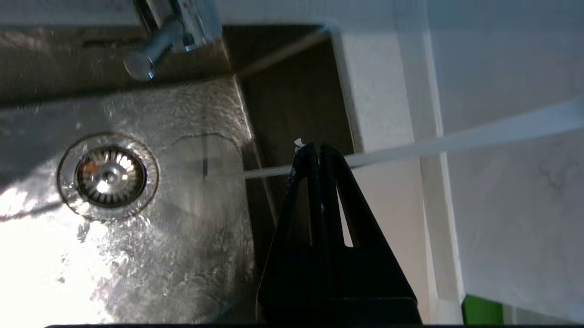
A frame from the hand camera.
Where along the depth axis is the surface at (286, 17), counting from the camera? 36.8 centimeters
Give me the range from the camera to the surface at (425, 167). 53.8 centimeters
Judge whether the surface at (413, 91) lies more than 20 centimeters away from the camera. yes
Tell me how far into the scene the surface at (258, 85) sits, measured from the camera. 51.4 centimeters
